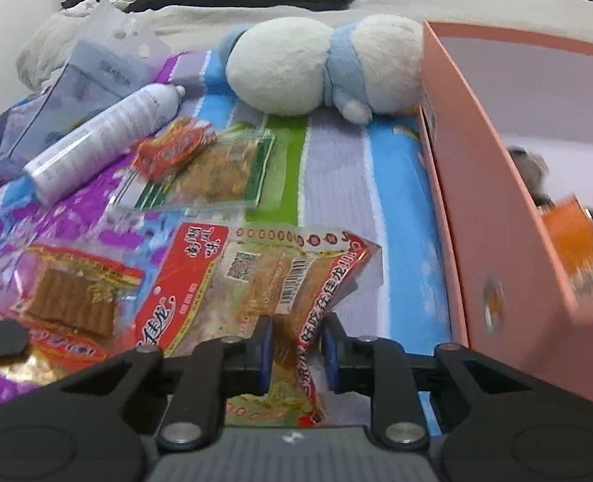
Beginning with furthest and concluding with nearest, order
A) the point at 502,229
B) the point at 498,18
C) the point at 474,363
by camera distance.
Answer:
the point at 498,18, the point at 502,229, the point at 474,363

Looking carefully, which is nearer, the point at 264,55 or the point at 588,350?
the point at 588,350

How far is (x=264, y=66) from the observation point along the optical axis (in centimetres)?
35.1

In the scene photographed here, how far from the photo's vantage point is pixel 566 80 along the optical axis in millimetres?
279

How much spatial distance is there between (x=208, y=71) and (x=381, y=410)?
1.579 feet

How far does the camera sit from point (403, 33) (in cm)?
31.2

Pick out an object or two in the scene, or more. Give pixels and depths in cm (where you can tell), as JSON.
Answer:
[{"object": "clear plastic bag", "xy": [84, 89]}, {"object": "red-bordered snack packet", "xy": [268, 274]}, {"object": "small red packet", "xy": [176, 146], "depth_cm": 35.6}, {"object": "brown-strip snack packet", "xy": [68, 297]}, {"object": "green-edged packet", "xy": [222, 169], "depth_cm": 33.3}, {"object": "pink box", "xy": [494, 233], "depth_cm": 13.5}]

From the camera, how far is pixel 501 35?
0.887ft

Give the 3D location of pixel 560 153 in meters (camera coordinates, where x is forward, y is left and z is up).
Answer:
(0.311, -0.268, 0.087)

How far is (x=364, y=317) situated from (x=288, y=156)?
0.599 feet

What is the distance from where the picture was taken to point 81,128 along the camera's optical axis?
35.8 centimetres

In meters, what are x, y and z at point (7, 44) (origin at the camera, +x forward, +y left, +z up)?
(1.023, 1.140, 0.768)

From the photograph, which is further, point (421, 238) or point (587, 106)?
point (587, 106)

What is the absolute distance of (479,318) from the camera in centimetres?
15.1

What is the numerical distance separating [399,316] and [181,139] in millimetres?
274

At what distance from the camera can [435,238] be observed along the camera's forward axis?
248mm

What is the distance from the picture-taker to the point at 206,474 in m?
0.05

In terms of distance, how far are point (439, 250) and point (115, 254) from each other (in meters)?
0.24
